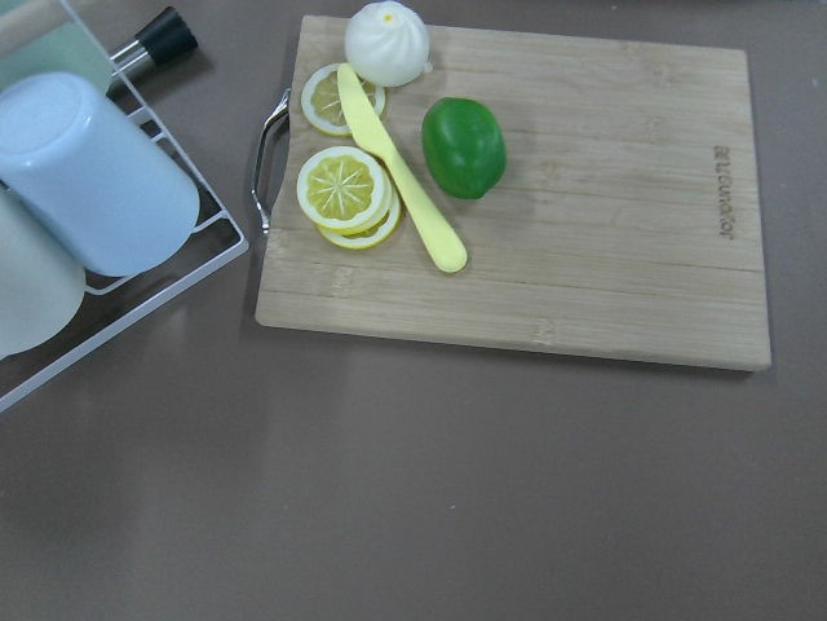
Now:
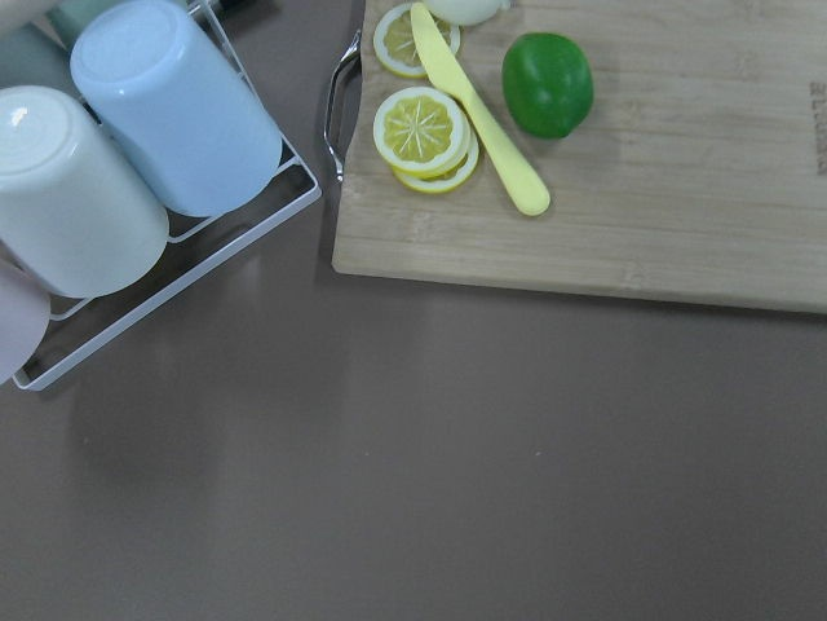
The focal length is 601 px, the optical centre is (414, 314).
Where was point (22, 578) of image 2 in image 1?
out of view
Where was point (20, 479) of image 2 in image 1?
out of view
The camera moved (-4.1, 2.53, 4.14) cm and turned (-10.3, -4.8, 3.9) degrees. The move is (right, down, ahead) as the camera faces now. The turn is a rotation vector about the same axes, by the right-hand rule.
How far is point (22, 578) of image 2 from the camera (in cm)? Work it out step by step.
In image 1: out of view, so can't triangulate
Depth by eye ≈ 36.2 cm
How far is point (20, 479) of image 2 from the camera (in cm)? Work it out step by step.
In image 1: out of view, so can't triangulate
Depth by eye ≈ 36.7 cm
